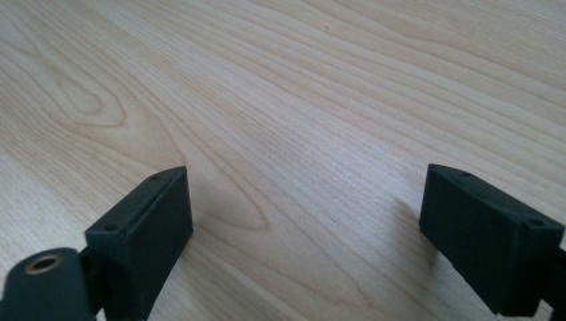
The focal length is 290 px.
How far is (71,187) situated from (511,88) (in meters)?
0.223

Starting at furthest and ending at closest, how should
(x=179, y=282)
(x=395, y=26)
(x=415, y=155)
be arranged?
(x=395, y=26) > (x=415, y=155) > (x=179, y=282)

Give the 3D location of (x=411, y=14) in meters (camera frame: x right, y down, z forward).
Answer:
(0.083, -0.093, 0.185)

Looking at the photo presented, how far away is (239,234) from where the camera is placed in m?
0.116

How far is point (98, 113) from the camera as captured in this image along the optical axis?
0.479 ft

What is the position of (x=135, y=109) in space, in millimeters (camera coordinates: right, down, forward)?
(-75, -26, 147)

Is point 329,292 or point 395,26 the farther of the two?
point 395,26

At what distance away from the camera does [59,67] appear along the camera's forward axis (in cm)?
16.2

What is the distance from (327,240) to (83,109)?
5.39 inches

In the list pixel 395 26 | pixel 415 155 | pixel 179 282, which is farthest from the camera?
pixel 395 26

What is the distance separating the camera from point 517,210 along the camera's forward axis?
0.063m

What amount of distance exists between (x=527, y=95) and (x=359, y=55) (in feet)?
0.295

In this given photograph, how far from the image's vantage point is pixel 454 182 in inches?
3.09

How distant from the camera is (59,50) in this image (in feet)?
0.555

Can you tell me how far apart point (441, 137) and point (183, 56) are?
14.4cm

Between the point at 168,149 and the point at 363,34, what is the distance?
0.131 meters

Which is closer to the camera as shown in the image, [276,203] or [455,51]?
[276,203]

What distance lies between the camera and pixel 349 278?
4.27 inches

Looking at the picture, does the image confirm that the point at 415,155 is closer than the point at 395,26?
Yes

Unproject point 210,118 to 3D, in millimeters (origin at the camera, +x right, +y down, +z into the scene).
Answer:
(-36, -21, 144)

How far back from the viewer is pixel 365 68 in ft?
0.527

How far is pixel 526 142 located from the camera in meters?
0.137

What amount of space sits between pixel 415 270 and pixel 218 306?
0.075m
